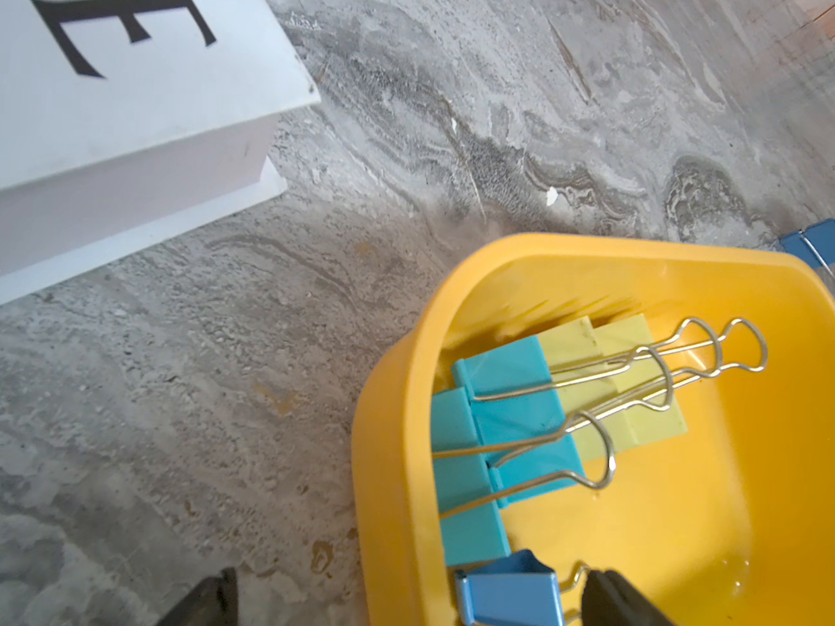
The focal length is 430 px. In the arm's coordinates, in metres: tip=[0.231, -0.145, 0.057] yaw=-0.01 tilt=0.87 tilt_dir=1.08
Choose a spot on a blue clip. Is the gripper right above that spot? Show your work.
Blue clip: at (474, 534)
Going straight down, the gripper lands at: (413, 582)
Offset right in the image ≈ 0.033 m
Offset up in the image ≈ 0.005 m
Image right, in the arm's axes = (cos(yaw), sin(yaw)) = (cos(-0.01), sin(-0.01)) = (1.000, -0.010)
Image up, in the arm's axes = (-sin(yaw), cos(yaw)) = (0.010, 1.000)
Move = offset right × image right + offset up × image up = 0.033 × (1.000, -0.010) + 0.005 × (0.010, 1.000) = (0.033, 0.005) m
Target = tip + move = (0.231, -0.145) + (0.033, 0.005) = (0.264, -0.140) m
Length of the move = √(0.033² + 0.005²) = 0.033 m
Lined up (within 0.02 m)? 0.033 ≥ 0.02, so no
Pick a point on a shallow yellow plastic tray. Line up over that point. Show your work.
Shallow yellow plastic tray: at (748, 518)
Going straight down, the gripper lands at: (413, 582)
Offset right in the image ≈ 0.217 m
Offset up in the image ≈ -0.002 m
Image right, in the arm's axes = (cos(yaw), sin(yaw)) = (cos(-0.01), sin(-0.01)) = (1.000, -0.010)
Image up, in the arm's axes = (-sin(yaw), cos(yaw)) = (0.010, 1.000)
Move = offset right × image right + offset up × image up = 0.217 × (1.000, -0.010) + (-0.002) × (0.010, 1.000) = (0.217, -0.004) m
Target = tip + move = (0.231, -0.145) + (0.217, -0.004) = (0.448, -0.149) m
Length of the move = √(0.217² + (-0.004)²) = 0.217 m
Already lined up (within 0.02 m)? 0.217 ≥ 0.02, so no
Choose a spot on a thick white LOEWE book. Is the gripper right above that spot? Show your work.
Thick white LOEWE book: at (47, 101)
Going straight down, the gripper lands at: (413, 582)
Offset right in the image ≈ -0.080 m
Offset up in the image ≈ 0.087 m
Image right, in the arm's axes = (cos(yaw), sin(yaw)) = (cos(-0.01), sin(-0.01)) = (1.000, -0.010)
Image up, in the arm's axes = (-sin(yaw), cos(yaw)) = (0.010, 1.000)
Move = offset right × image right + offset up × image up = -0.080 × (1.000, -0.010) + 0.087 × (0.010, 1.000) = (-0.079, 0.088) m
Target = tip + move = (0.231, -0.145) + (-0.079, 0.088) = (0.152, -0.057) m
Length of the move = √((-0.079)² + 0.088²) = 0.118 m
Lined up (within 0.02 m)? 0.118 ≥ 0.02, so no
